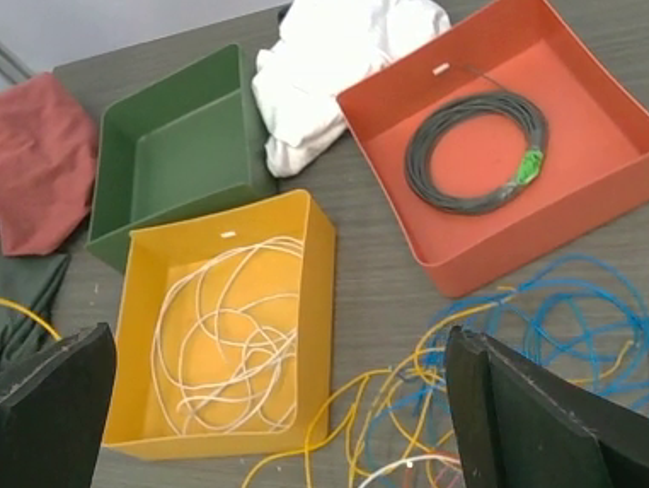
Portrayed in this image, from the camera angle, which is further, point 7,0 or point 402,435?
point 7,0

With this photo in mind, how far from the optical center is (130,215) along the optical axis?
71.5 centimetres

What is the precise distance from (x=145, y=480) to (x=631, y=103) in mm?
474

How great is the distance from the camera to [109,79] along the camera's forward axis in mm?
881

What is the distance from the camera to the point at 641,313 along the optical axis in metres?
0.45

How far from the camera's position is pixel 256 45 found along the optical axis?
2.558ft

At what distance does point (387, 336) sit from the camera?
52.0 centimetres

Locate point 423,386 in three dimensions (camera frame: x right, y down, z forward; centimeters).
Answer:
(7.2, 10.4, 48.8)

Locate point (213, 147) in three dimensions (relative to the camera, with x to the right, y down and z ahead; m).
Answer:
(-0.119, -0.103, 0.716)

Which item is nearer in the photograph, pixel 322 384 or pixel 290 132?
pixel 322 384

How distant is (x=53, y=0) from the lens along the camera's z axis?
848mm

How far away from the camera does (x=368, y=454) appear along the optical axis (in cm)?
48.0

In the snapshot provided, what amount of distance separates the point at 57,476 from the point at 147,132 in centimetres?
70.1

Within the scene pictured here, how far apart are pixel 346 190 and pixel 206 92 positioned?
228 millimetres

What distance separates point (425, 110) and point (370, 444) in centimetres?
30.4

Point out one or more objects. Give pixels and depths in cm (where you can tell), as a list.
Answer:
- coiled white cable (230, 330)
- green box (179, 151): 73.8 cm

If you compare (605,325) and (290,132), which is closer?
(605,325)

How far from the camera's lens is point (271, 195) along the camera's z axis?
0.61m
